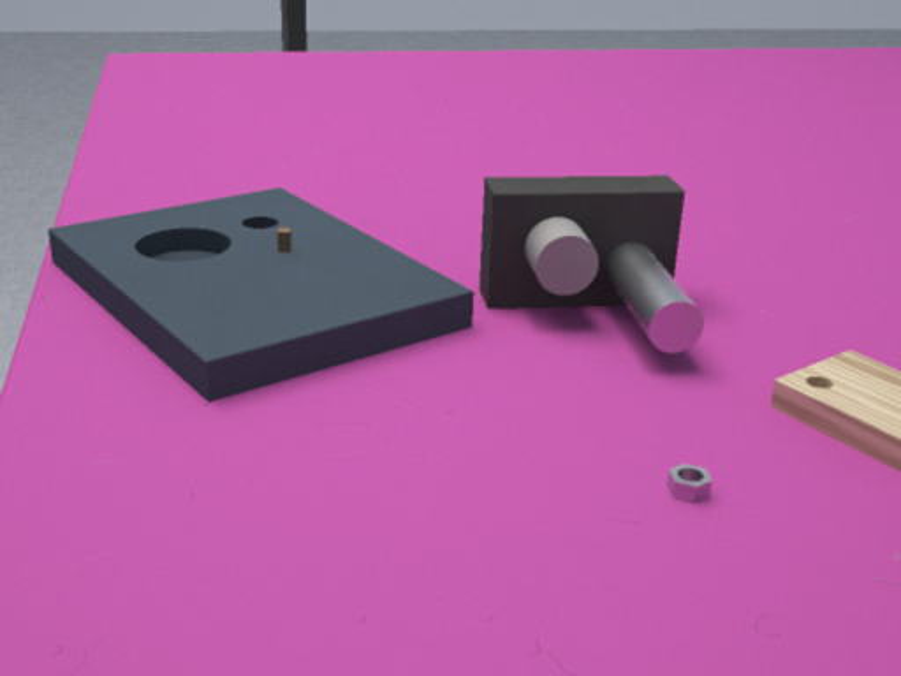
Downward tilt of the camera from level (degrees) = 25
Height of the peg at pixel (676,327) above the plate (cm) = 6.8
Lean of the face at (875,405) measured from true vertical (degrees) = 90
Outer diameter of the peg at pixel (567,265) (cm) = 2.8
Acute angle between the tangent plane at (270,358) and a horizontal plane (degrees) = 90
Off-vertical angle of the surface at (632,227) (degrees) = 0
